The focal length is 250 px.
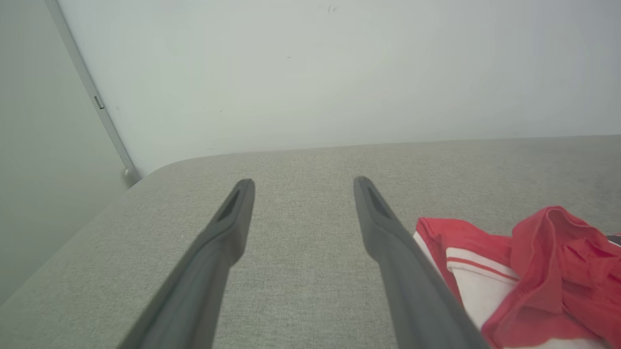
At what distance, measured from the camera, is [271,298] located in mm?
228

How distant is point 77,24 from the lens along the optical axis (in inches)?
23.42

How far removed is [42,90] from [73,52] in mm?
138

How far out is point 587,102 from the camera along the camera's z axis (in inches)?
22.37

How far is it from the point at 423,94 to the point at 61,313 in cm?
72.2

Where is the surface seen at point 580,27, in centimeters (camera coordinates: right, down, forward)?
(59.5, -32.3, 48.9)

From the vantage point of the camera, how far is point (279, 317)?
21.4 centimetres

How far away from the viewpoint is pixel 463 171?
0.360m

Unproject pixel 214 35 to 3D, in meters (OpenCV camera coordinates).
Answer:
(-0.227, -0.330, 0.583)

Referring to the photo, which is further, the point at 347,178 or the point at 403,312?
the point at 347,178

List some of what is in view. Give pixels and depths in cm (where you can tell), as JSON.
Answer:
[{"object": "grey metal strip", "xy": [90, 87], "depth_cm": 66.6}, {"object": "garment", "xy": [547, 277]}]

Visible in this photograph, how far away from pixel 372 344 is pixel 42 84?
82.2 centimetres

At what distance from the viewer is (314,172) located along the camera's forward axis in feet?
1.349

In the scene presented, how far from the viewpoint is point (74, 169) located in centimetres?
63.1

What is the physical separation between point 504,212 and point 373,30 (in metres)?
0.459

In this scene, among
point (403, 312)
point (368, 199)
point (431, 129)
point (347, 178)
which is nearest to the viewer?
point (403, 312)

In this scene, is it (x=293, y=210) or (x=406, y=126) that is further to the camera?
(x=406, y=126)

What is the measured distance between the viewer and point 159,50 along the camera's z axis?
614mm
